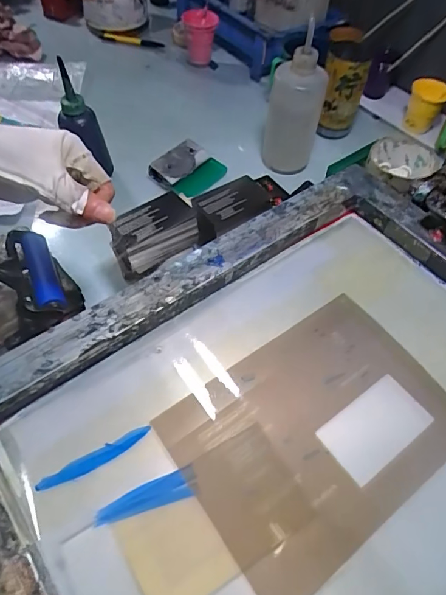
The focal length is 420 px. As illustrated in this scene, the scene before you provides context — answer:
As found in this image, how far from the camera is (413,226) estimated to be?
441 mm

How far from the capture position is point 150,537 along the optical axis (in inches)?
11.69

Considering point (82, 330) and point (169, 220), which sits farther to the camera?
point (169, 220)

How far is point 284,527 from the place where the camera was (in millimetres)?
303

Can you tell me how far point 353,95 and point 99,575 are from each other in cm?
68.3

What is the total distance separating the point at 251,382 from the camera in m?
0.363

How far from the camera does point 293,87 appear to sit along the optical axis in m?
0.571

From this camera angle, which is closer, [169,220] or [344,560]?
[344,560]

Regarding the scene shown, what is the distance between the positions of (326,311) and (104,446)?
231mm

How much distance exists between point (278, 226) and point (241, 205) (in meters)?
0.102

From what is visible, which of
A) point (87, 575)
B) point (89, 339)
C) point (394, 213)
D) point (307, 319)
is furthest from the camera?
point (394, 213)

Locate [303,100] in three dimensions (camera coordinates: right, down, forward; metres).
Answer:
(0.110, -0.267, 0.576)

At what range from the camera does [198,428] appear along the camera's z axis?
340 millimetres

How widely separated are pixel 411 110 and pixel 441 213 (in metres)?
0.406

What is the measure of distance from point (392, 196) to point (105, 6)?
847mm

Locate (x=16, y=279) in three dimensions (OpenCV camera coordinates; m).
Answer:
(-0.211, -0.018, 0.433)

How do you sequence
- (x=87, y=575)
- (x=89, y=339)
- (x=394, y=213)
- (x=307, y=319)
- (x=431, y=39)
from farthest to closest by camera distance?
(x=431, y=39) > (x=394, y=213) > (x=307, y=319) > (x=89, y=339) > (x=87, y=575)

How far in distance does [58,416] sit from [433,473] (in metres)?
0.300

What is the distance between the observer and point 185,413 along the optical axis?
349mm

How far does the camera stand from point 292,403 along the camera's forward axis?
354 mm

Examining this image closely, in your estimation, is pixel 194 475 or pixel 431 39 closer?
pixel 194 475

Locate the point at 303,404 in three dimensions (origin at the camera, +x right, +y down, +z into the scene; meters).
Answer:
(0.067, 0.089, 0.354)

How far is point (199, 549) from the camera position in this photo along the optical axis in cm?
29.4
